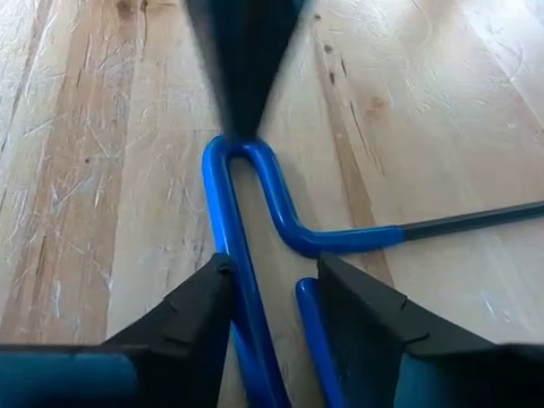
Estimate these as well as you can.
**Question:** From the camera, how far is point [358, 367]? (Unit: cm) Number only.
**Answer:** 7.8

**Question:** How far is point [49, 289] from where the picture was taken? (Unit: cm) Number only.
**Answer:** 8.2

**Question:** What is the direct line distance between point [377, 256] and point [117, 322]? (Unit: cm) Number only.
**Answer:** 6.5

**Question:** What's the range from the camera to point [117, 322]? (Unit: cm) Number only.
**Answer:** 8.0

